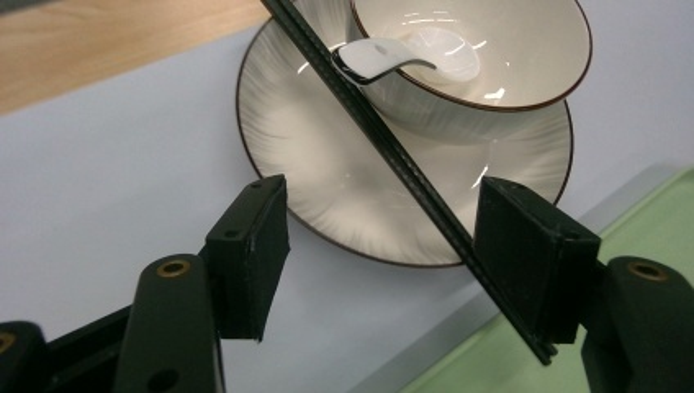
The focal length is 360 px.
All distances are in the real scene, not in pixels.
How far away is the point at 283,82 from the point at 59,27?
154 mm

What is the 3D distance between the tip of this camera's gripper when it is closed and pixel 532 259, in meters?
0.047

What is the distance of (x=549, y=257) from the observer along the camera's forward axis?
0.073m

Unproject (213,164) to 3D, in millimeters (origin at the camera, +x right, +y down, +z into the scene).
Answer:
(-75, -18, 198)

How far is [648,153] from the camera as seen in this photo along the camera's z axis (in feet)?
0.773

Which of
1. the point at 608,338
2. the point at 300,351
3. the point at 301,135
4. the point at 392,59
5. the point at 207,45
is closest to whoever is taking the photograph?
the point at 608,338

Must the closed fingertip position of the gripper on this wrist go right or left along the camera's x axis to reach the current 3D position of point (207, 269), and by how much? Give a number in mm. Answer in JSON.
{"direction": "left", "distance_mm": 39}

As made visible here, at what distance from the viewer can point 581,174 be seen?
22.3 cm

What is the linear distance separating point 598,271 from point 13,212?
245 millimetres

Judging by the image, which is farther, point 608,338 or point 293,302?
point 293,302

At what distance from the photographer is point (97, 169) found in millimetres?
191

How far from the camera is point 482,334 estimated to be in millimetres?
172

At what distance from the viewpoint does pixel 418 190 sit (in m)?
0.165

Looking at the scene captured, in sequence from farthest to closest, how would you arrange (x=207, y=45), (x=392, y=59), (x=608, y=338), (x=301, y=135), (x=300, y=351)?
(x=207, y=45), (x=301, y=135), (x=300, y=351), (x=392, y=59), (x=608, y=338)

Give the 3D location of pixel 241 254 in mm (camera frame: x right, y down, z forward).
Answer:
(-21, 12, 72)

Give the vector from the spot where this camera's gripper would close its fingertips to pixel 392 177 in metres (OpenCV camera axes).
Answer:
(0.015, -0.013, 0.087)

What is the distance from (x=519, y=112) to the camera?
141 mm

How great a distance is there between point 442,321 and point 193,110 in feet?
0.599

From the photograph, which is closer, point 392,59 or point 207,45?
point 392,59

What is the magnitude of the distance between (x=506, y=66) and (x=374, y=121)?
0.089 metres

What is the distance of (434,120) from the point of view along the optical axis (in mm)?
152

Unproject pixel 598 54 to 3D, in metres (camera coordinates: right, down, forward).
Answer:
(0.189, -0.107, 0.265)

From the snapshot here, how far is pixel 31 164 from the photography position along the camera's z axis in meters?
0.189

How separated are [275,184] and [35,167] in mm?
173

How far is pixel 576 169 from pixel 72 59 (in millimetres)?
322

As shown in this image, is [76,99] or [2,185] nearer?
[2,185]

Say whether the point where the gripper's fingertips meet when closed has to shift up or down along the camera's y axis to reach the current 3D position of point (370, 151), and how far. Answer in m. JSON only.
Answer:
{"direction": "up", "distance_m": 0.028}
